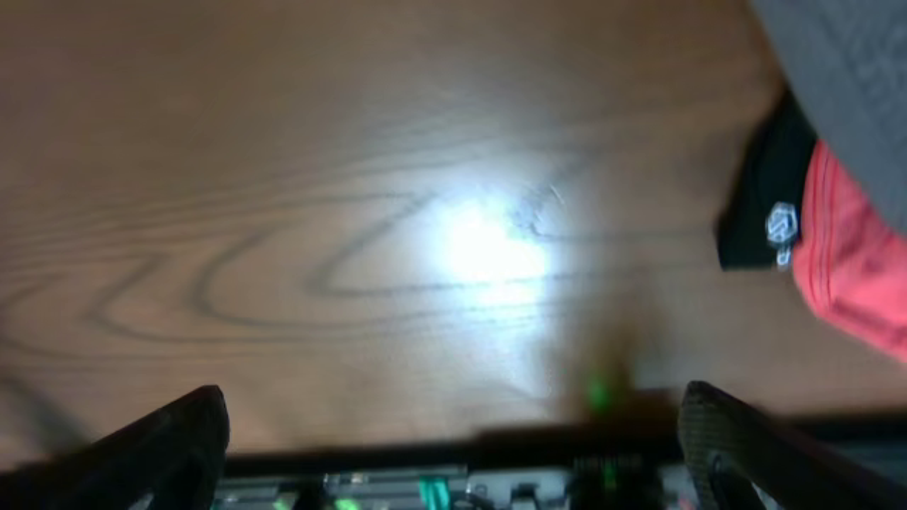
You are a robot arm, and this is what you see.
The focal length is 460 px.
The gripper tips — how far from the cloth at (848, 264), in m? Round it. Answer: The cloth at (848, 264) is 0.24 metres away.
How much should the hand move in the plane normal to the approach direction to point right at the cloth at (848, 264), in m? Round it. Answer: The gripper should go 0.20 metres to the right and 0.03 metres down.
